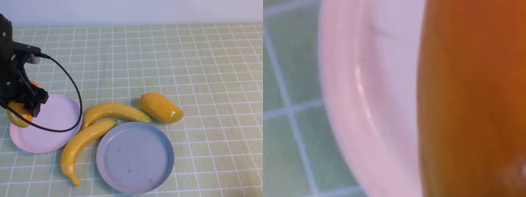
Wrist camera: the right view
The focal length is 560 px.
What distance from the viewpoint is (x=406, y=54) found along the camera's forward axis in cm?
22.8

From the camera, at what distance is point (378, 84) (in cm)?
23.0

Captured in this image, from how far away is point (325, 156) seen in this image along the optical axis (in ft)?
0.80

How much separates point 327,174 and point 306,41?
58 millimetres

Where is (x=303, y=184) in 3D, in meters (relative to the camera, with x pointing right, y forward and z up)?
(-0.040, 0.245, -0.038)

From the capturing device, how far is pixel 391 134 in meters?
0.23

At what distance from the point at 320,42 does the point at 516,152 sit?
0.14 metres

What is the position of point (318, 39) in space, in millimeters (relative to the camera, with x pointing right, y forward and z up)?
(-29, 219, 23)

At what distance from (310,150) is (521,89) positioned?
0.17m

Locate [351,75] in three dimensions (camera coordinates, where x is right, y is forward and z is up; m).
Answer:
(-0.017, 0.226, 0.009)

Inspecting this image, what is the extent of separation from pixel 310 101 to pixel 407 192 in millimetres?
56

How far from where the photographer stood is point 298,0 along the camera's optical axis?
0.763 ft

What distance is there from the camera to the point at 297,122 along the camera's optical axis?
0.24 metres

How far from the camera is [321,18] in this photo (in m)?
0.22

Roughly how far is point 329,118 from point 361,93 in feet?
0.06

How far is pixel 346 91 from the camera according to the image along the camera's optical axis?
0.22m

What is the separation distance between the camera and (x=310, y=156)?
243 mm

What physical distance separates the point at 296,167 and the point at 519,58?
174 mm
